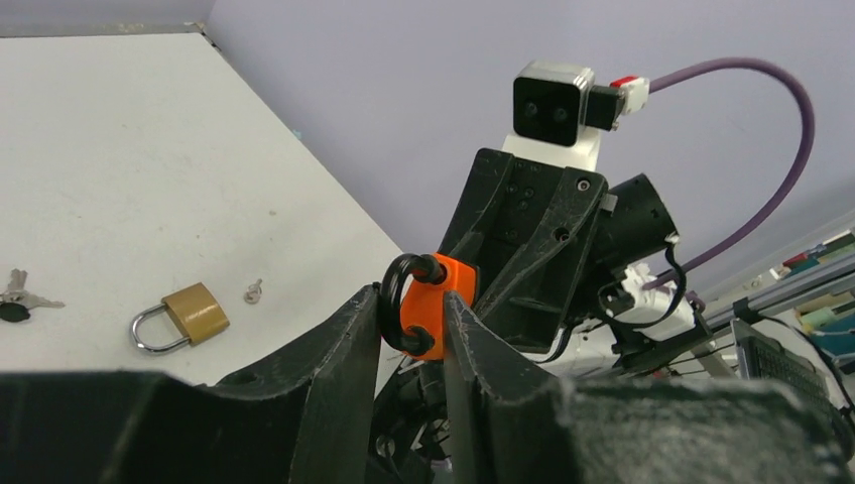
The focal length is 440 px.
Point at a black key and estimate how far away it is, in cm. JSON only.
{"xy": [19, 315], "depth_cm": 41.5}
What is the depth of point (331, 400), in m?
0.08
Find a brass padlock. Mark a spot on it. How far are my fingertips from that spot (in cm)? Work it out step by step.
Where the fingertips would meet: pixel (410, 297), depth: about 14.9 cm
Brass padlock: pixel (191, 307), depth: about 51.8 cm
Forward = object depth - fingertip depth = 51.8 - 14.9 = 36.9 cm
Right of the fingertips: about -27.5 cm
Down from the fingertips: about 5.4 cm
Total distance = sqrt(forward^2 + right^2 + down^2) = sqrt(36.9^2 + (-27.5)^2 + 5.4^2) = 46.3 cm
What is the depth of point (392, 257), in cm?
83.1
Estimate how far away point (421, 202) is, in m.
0.85
